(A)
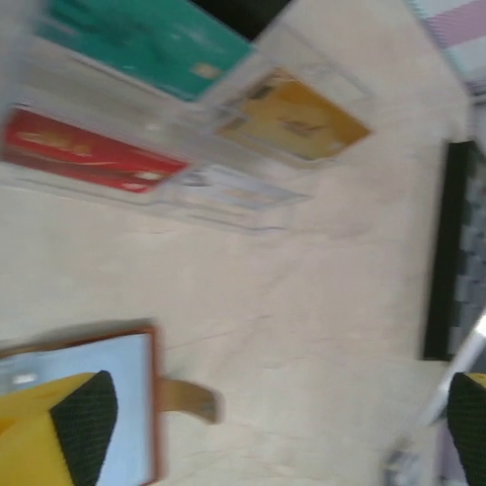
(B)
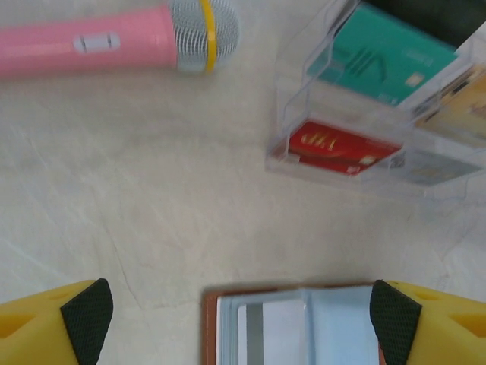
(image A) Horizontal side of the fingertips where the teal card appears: left
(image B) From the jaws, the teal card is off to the right as seen in the photo.
